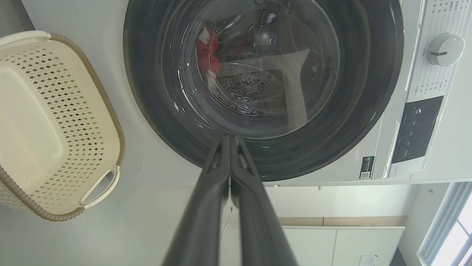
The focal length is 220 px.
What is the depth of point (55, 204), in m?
0.39
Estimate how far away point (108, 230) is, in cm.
60.2
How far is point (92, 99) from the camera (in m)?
0.42
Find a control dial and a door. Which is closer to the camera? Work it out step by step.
Control dial: pixel (445, 49), depth ≈ 31.9 cm
Door: pixel (259, 60), depth ≈ 43.8 cm
Comparison: 31.9 < 43.8
Closer to the camera: control dial
